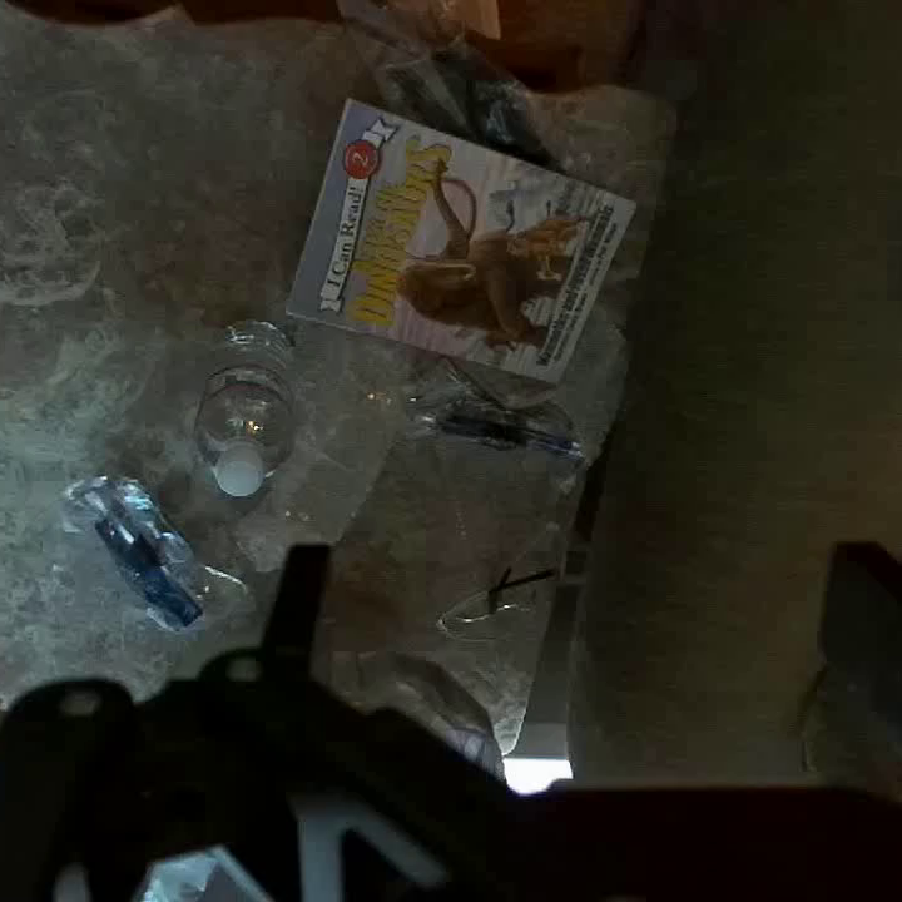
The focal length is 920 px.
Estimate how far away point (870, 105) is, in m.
0.56
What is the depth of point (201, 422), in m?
0.59
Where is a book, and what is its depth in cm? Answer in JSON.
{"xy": [464, 239], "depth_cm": 67.4}
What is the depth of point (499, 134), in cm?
65.2
